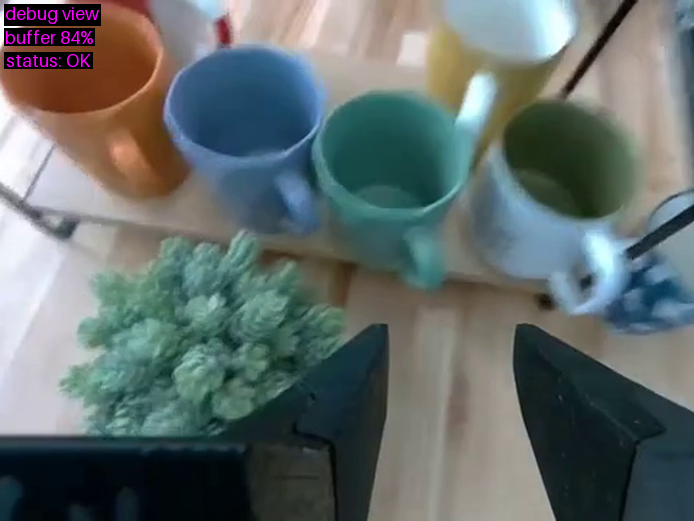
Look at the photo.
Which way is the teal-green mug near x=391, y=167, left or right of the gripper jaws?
Pretty sure it's left.
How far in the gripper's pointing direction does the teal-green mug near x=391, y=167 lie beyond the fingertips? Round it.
Looks like 25cm.
